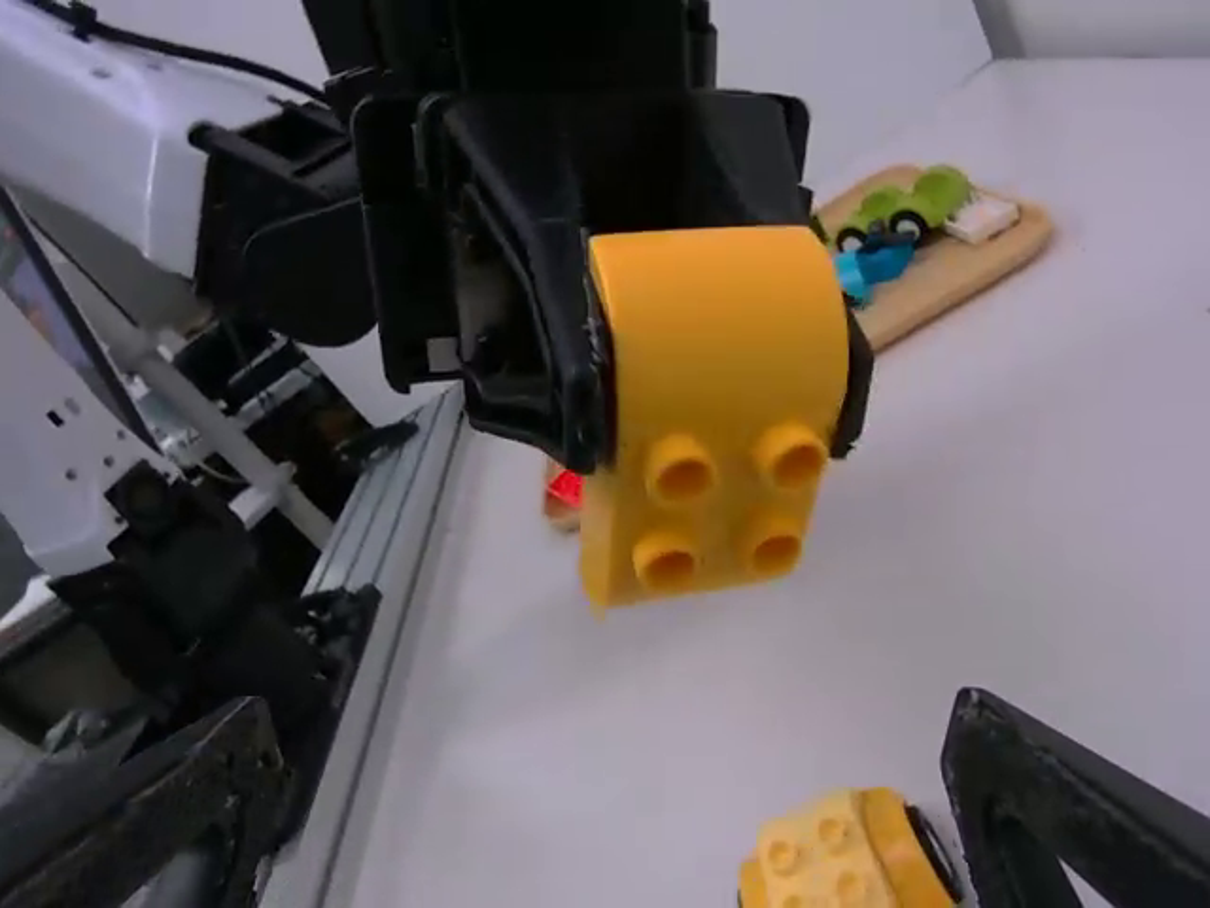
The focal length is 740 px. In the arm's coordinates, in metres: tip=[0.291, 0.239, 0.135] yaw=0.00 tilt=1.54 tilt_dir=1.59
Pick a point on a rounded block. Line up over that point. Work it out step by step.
Rounded block: at (683, 473)
Going straight down, the gripper lands: below the picture
Gap right in the picture ≈ 0.023 m
Gap up in the picture ≈ 0.019 m
Picture right, in the arm's axes = (cos(yaw), sin(yaw)) = (cos(0.00), sin(0.00)) = (1.000, 0.000)
Picture up, in the arm's axes = (-sin(yaw), cos(yaw)) = (0.000, 1.000)
Move = gap right · picture right + gap up · picture up = 0.023 · (1.000, 0.000) + 0.019 · (0.000, 1.000) = (0.023, 0.019) m
Goal = tip + move = (0.291, 0.239) + (0.023, 0.019) = (0.314, 0.258) m
Length of the move = √(0.023² + 0.019²) = 0.030 m
Lined up already (within 0.02 m)? 0.030 ≥ 0.02, so no
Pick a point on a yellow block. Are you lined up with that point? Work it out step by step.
Yellow block: at (728, 331)
Going straight down, the gripper lands: below the picture
Gap right in the picture ≈ 0.037 m
Gap up in the picture ≈ 0.022 m
Picture right, in the arm's axes = (cos(yaw), sin(yaw)) = (cos(0.00), sin(0.00)) = (1.000, 0.000)
Picture up, in the arm's axes = (-sin(yaw), cos(yaw)) = (0.000, 1.000)
Move = gap right · picture right + gap up · picture up = 0.037 · (1.000, 0.000) + 0.022 · (0.000, 1.000) = (0.037, 0.022) m
Goal = tip + move = (0.291, 0.239) + (0.037, 0.022) = (0.328, 0.261) m
Length of the move = √(0.037² + 0.022²) = 0.043 m
Lined up (within 0.02 m)? 0.043 ≥ 0.02, so no
